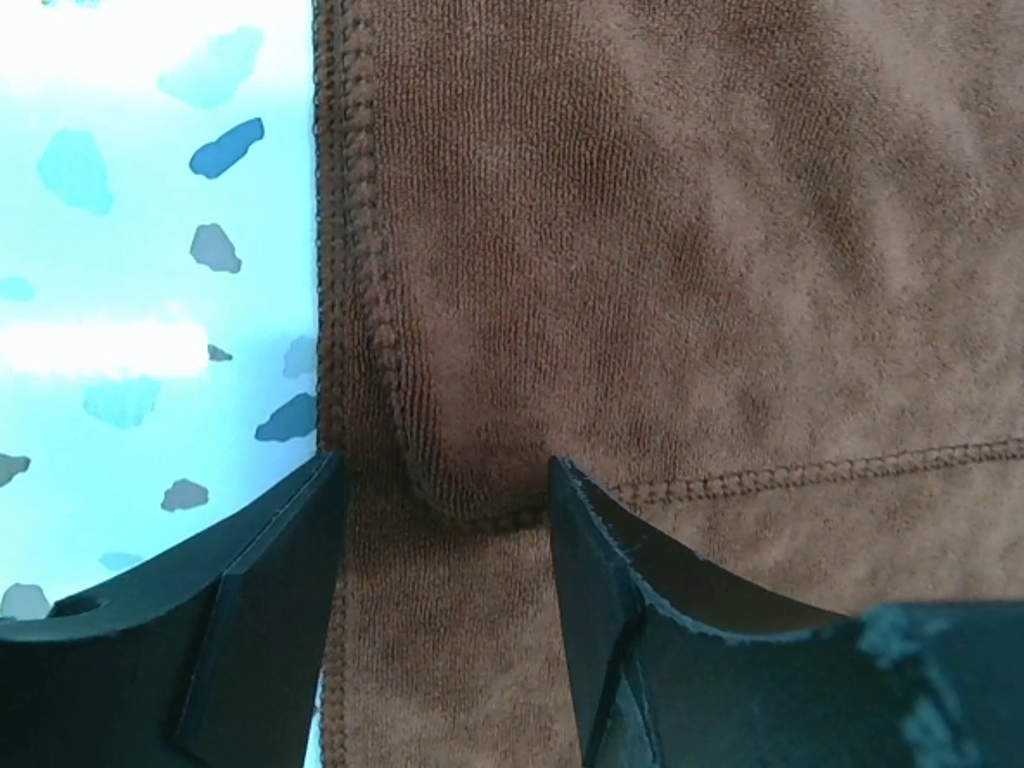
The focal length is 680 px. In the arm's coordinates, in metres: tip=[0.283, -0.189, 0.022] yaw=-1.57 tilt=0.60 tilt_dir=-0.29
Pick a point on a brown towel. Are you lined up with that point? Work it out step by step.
Brown towel: at (672, 201)
Spot straight below the gripper: (439, 457)
Gap right in the picture ≈ 0.051 m
Gap up in the picture ≈ 0.058 m
Picture right, in the arm's axes = (cos(yaw), sin(yaw)) = (cos(-1.57), sin(-1.57)) = (0.001, -1.000)
Picture up, in the arm's axes = (-sin(yaw), cos(yaw)) = (1.000, 0.001)
Move = gap right · picture right + gap up · picture up = 0.051 · (0.001, -1.000) + 0.058 · (1.000, 0.001) = (0.058, -0.051) m
Goal = tip + move = (0.283, -0.189) + (0.058, -0.051) = (0.341, -0.240) m
Length of the move = √(0.058² + (-0.051)²) = 0.077 m
Lined up (within 0.02 m)? 0.077 ≥ 0.02, so no
